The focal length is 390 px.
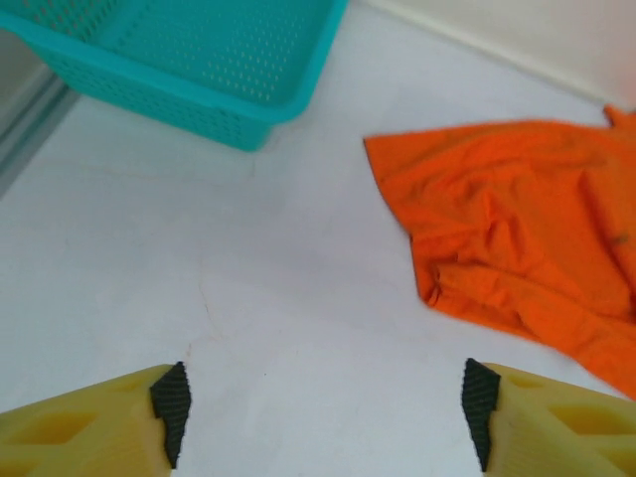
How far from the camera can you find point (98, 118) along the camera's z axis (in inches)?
14.55

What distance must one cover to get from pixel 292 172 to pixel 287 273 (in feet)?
0.346

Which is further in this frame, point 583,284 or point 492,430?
point 583,284

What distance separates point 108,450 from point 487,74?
0.569 metres

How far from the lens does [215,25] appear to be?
44.1 cm

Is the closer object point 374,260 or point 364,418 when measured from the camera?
point 364,418

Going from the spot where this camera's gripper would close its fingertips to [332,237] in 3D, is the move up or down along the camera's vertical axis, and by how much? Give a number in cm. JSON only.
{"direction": "up", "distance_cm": 3.6}

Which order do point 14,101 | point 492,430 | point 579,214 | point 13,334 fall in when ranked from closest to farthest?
point 492,430
point 13,334
point 14,101
point 579,214

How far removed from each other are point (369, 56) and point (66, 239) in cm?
38.4

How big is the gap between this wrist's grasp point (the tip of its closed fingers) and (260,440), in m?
0.237

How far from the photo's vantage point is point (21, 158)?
0.340 m

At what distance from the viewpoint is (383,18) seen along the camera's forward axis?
1.667 ft

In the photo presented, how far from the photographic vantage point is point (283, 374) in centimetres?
31.5

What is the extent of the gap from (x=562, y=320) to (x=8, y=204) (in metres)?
0.513

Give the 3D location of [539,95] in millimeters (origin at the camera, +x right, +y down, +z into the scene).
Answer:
(292, -188, 511)

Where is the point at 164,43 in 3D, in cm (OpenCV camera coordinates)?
(-16.6, -21.0, 41.8)

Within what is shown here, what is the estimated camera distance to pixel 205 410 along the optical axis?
294 millimetres

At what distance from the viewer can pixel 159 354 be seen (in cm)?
30.3

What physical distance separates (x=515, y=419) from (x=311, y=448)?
266 mm

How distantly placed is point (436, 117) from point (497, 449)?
0.435 metres

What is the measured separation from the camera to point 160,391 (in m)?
0.080

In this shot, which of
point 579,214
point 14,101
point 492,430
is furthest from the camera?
point 579,214

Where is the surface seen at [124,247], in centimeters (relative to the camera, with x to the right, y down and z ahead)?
(-16.4, 0.8, 32.8)

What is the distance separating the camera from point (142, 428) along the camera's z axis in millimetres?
73

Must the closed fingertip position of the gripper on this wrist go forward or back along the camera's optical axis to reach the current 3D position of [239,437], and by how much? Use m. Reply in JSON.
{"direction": "forward", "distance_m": 0.198}

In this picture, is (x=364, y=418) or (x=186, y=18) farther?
(x=186, y=18)

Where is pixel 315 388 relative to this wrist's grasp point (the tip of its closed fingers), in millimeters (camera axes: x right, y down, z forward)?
(-4, 87, 222)
